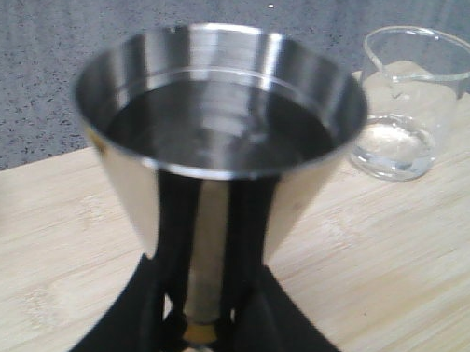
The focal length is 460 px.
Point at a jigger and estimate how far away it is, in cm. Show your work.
Location: (220, 125)
Endpoints: (204, 24), (204, 346)
Apparent size = 346 - 24 = 322 px
True size: about 7.1 cm
Distance = focal length * true size / apparent size = 460 * 7.1 / 322 = 10.1 cm
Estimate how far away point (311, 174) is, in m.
0.063
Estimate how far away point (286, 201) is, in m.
0.066
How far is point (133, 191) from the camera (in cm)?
7.0
